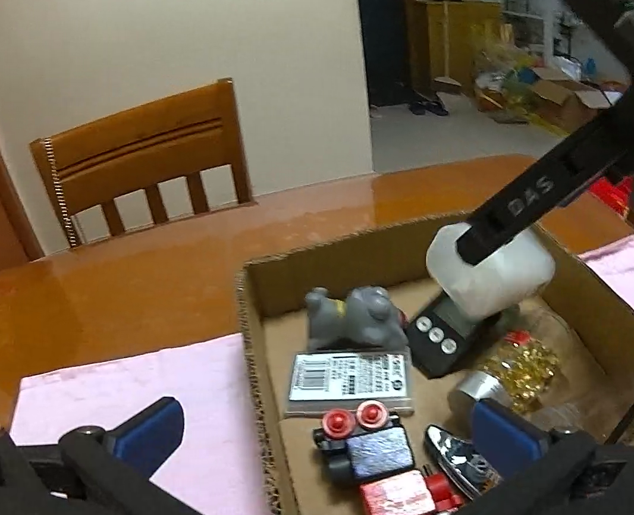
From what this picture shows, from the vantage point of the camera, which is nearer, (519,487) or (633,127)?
(519,487)

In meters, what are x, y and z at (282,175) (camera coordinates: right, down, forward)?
(-0.174, -0.411, 2.205)

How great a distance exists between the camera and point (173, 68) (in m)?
1.78

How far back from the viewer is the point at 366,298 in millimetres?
320

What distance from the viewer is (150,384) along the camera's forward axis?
0.35 meters

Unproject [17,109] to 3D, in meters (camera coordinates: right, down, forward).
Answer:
(-1.390, -0.722, 1.650)

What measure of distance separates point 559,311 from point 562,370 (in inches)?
2.57

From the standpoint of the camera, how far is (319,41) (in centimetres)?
185.7

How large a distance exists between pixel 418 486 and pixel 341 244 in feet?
0.68

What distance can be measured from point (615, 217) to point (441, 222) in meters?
0.30

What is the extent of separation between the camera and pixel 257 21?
174.3cm

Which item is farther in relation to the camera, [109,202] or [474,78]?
[474,78]

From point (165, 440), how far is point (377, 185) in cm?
52.8

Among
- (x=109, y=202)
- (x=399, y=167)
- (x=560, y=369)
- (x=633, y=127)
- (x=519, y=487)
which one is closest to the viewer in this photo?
(x=519, y=487)

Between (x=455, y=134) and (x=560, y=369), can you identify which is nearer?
(x=560, y=369)

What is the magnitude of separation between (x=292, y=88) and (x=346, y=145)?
408mm

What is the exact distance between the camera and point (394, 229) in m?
0.37

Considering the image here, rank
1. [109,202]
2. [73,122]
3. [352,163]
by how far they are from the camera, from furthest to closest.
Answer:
[352,163], [73,122], [109,202]

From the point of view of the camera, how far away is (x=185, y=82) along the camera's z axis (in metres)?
1.83

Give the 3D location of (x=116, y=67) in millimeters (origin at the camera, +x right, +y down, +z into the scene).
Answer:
(-878, -854, 1698)

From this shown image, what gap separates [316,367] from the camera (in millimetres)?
311

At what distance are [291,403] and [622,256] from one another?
1.279ft

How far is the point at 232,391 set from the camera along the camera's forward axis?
0.34 meters
